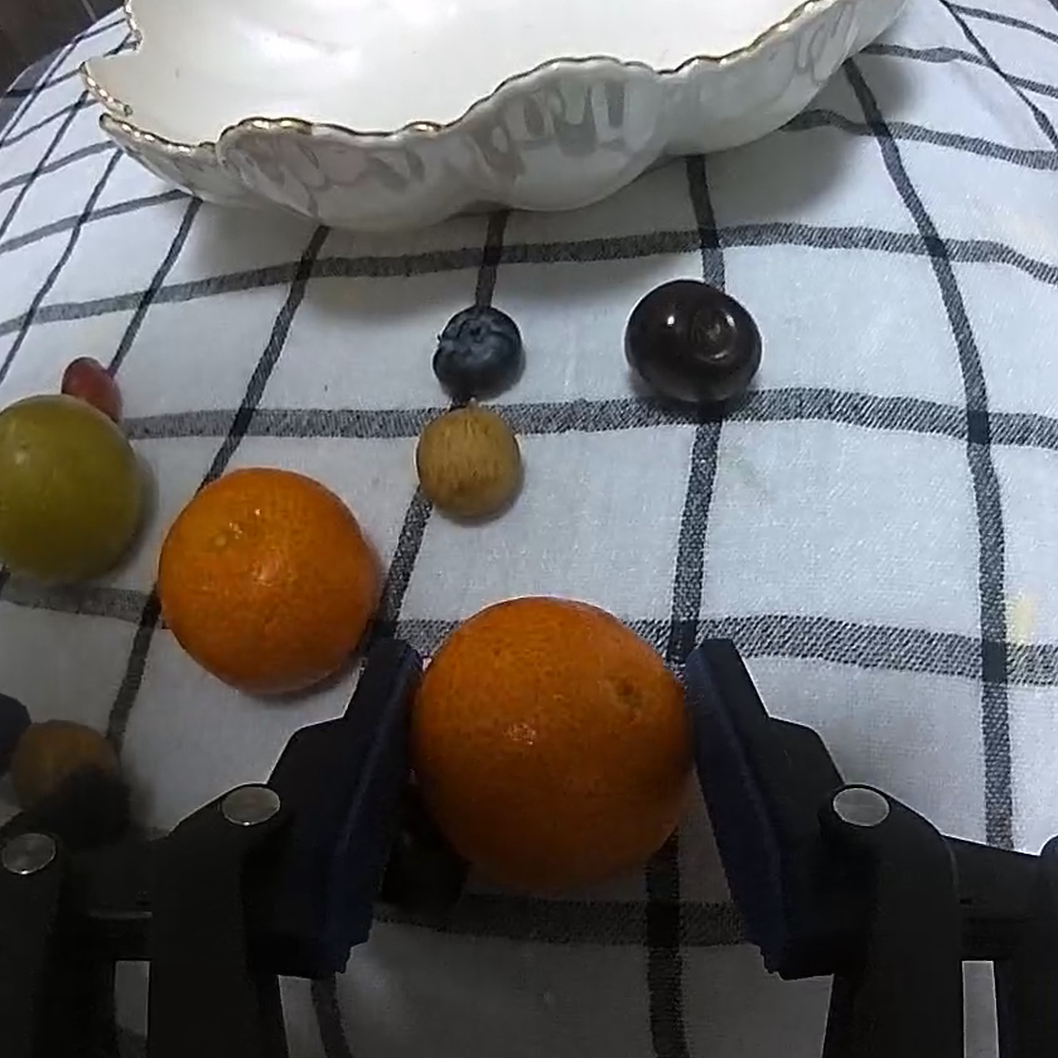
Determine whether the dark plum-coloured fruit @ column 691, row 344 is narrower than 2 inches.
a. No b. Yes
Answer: b. Yes
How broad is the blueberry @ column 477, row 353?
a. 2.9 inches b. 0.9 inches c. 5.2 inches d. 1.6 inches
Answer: b. 0.9 inches
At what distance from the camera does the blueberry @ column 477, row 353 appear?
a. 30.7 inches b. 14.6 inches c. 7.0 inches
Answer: c. 7.0 inches
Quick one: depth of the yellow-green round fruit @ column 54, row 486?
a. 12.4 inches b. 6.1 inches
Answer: b. 6.1 inches
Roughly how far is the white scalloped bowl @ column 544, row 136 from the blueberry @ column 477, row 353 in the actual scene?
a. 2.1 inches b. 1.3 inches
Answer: a. 2.1 inches
